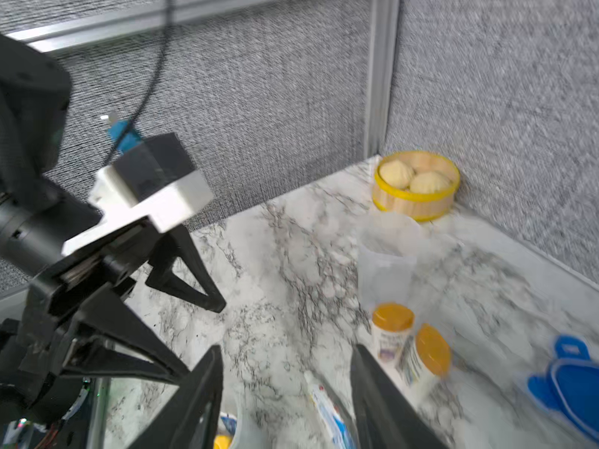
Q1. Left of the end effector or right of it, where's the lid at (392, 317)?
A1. With the gripper as reference, the lid at (392, 317) sits to the right.

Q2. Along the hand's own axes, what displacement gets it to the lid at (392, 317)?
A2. The fingertips will meet the lid at (392, 317) after a gripper-frame move of 110 mm to the right, 119 mm down and 133 mm forward.

